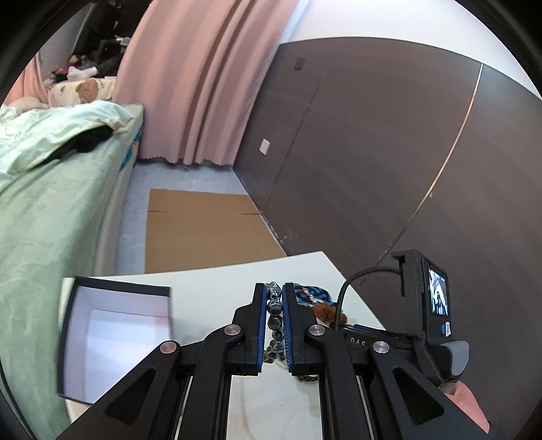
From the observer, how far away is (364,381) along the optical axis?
0.184ft

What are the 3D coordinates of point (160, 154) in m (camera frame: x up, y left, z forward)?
(0.602, 0.832, 1.298)

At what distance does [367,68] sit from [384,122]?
29.4cm

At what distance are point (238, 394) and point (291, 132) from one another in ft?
3.766

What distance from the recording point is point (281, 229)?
1.125m

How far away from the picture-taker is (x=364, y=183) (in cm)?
69.4

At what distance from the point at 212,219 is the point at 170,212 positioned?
0.788 feet

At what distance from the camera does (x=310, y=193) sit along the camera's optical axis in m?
0.938

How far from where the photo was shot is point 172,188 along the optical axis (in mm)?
1188

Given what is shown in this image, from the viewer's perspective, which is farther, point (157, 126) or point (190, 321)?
point (157, 126)

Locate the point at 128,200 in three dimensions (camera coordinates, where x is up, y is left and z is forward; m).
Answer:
(0.192, 0.797, 0.948)

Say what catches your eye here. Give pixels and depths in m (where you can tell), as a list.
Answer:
- white table [209,294]: 0.247 m
- dark grey-green bead bracelet [274,310]
- pale green cover [50,209]
- dark wood wall [372,152]: 0.653 m

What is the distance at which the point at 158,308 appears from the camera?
0.180 m

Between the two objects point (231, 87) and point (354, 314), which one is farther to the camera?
point (231, 87)

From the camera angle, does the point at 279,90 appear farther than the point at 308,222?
Yes

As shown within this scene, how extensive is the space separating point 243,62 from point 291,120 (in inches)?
24.91

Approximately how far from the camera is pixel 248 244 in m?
1.050

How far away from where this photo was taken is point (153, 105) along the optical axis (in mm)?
1035
